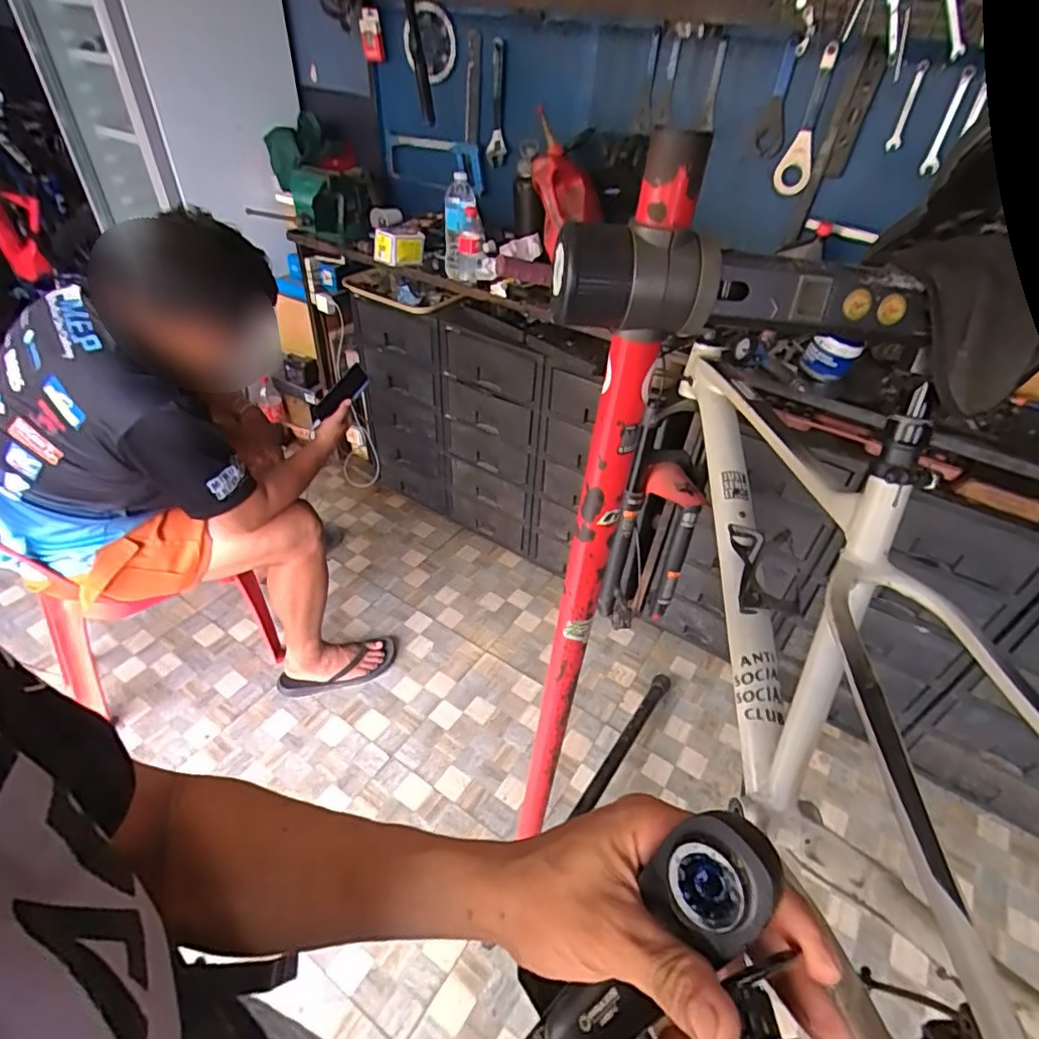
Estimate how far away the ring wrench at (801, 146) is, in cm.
126.0
